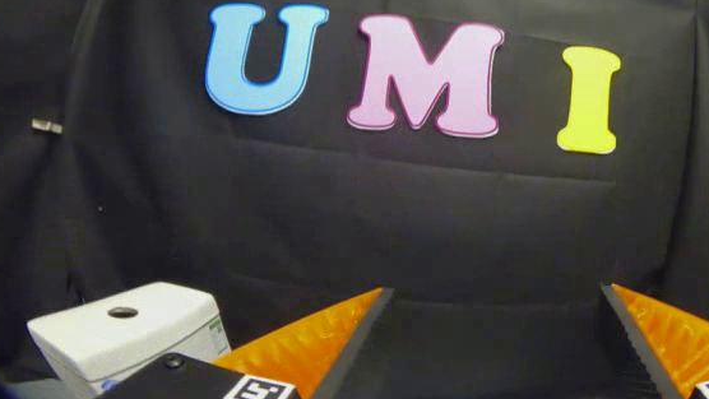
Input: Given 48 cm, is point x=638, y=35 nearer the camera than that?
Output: no
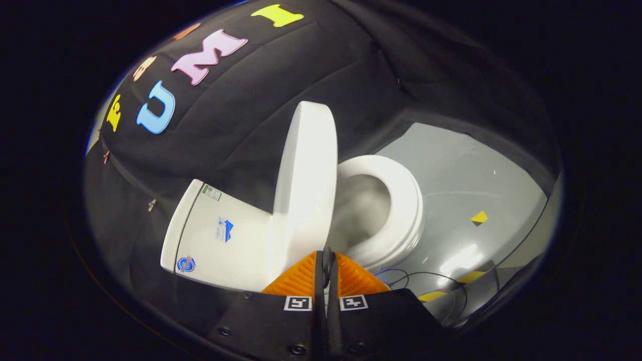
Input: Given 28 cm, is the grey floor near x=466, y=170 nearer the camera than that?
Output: no
